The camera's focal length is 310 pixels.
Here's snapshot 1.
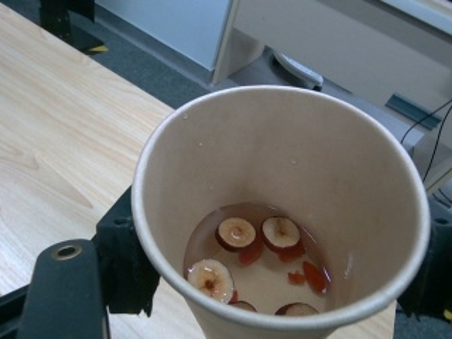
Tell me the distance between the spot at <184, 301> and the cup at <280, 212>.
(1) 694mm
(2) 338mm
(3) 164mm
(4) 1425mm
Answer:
3
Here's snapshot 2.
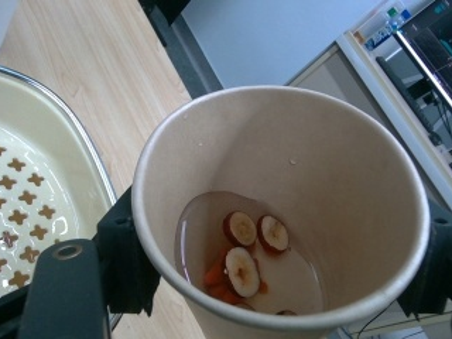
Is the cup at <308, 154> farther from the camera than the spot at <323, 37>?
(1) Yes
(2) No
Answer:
2
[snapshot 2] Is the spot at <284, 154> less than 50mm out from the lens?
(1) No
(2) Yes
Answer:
1
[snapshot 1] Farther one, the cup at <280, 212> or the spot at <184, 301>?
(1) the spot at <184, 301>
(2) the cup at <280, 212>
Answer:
1
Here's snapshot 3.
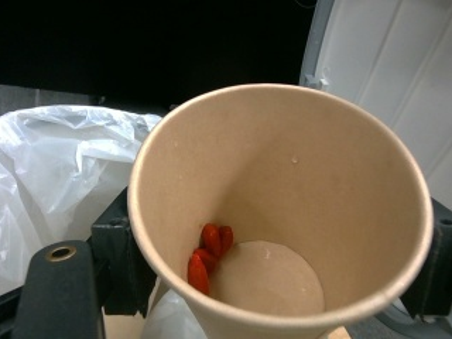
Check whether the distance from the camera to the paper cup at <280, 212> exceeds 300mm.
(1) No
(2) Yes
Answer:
1
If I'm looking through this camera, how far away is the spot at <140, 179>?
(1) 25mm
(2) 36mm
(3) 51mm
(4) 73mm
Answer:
4
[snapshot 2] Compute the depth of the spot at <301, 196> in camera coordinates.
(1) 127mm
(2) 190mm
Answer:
1
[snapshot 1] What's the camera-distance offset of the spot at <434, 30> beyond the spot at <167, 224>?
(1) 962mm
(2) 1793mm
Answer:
1
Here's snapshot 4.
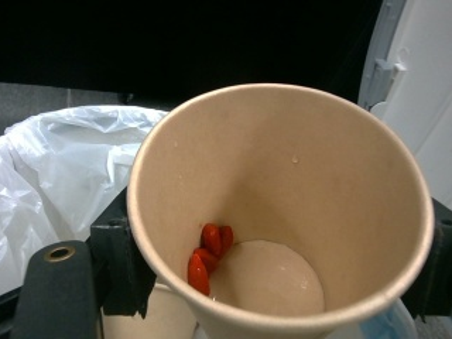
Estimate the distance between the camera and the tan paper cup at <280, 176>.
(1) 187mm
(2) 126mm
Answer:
2
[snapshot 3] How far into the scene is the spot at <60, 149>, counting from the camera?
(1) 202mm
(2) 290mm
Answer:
1
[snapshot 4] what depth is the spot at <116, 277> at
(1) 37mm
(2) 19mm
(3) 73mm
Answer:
3
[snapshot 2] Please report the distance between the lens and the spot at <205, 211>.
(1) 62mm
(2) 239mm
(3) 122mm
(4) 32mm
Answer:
3
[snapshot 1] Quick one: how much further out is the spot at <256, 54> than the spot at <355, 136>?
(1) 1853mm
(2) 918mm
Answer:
1
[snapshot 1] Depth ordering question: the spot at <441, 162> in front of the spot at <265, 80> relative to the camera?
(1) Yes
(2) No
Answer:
1
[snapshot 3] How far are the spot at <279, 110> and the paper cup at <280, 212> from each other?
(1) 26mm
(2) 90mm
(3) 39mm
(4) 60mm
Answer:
4
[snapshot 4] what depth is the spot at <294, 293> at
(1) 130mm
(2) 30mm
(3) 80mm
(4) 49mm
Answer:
1
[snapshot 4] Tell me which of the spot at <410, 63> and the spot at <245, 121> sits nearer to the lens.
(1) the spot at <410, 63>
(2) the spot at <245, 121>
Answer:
2
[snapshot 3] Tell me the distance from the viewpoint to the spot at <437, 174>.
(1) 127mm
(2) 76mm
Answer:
1
